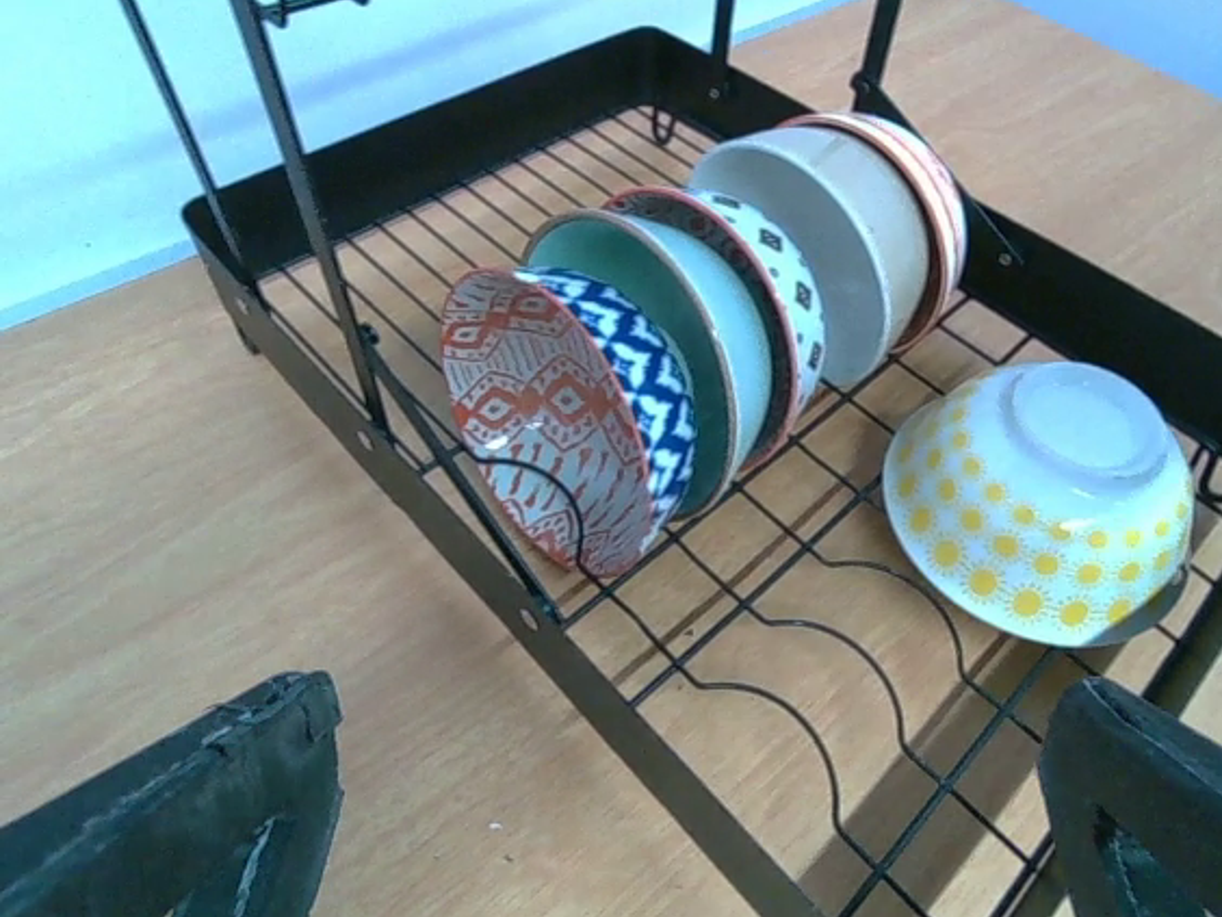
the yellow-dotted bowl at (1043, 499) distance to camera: 11.3in
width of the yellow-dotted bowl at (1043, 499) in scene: 4.2in
